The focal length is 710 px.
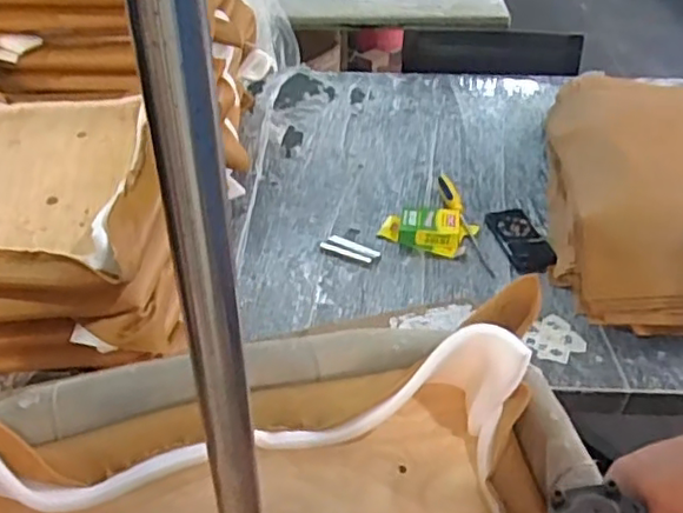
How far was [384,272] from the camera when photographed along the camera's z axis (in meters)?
1.276

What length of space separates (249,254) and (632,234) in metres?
0.652

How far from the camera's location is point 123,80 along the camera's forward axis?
127.9 cm

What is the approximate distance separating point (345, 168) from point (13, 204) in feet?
2.266

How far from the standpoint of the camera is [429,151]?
5.212ft

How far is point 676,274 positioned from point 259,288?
2.220ft

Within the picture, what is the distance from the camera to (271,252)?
1.310 metres

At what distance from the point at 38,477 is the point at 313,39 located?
2401 millimetres

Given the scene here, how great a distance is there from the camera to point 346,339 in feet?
2.128

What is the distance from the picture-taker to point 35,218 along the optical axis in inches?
41.19

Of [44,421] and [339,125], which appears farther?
[339,125]

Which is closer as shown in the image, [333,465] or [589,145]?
[333,465]

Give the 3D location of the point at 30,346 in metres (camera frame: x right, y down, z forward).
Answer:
(-0.447, 0.129, 1.024)

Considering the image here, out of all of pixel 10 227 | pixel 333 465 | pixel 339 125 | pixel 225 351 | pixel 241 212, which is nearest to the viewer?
pixel 225 351

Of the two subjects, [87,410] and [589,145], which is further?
[589,145]

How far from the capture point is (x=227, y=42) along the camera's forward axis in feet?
4.208

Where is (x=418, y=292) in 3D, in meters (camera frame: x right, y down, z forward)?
(0.132, 0.062, 1.225)

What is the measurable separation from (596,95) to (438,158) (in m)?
0.352

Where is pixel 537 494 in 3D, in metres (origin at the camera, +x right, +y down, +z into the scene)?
(0.154, 0.187, 0.560)

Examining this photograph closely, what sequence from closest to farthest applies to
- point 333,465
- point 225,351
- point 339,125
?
1. point 225,351
2. point 333,465
3. point 339,125

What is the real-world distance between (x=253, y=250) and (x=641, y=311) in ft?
2.177

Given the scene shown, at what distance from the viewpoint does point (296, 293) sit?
1.225 m

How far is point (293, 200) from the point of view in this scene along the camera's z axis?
1442 mm
